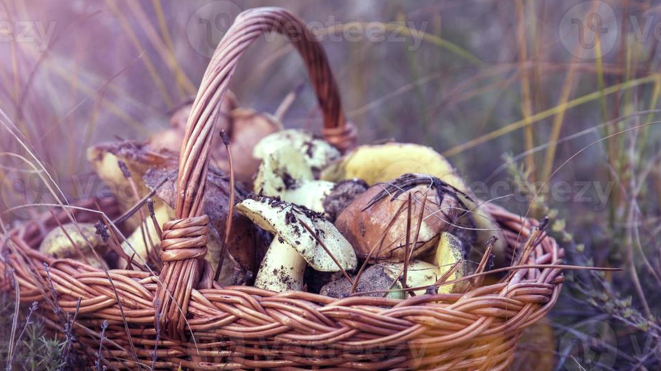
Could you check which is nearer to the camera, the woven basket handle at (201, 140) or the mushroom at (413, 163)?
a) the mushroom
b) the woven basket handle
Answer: b
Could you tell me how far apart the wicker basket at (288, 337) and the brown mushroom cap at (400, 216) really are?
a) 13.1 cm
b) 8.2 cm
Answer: a
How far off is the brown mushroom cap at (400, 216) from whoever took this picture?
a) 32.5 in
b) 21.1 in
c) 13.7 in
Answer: b
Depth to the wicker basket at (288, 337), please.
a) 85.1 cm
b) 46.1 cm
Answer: b
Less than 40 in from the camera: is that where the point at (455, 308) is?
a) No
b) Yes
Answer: b
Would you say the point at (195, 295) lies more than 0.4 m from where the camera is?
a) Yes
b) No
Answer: a
